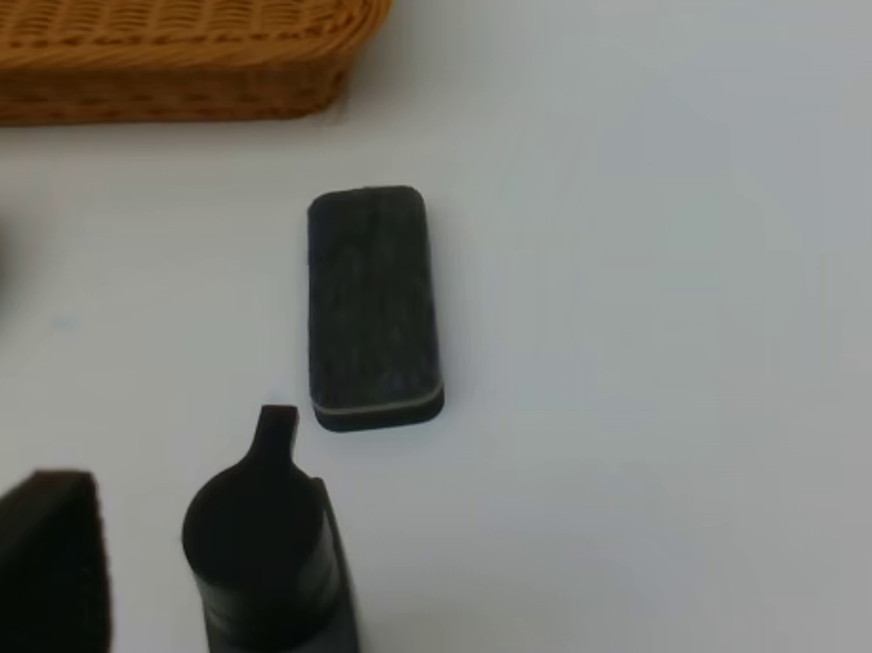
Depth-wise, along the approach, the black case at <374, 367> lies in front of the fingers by 27.7 centimeters.
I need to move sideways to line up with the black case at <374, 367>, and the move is 4.0 centimeters left.
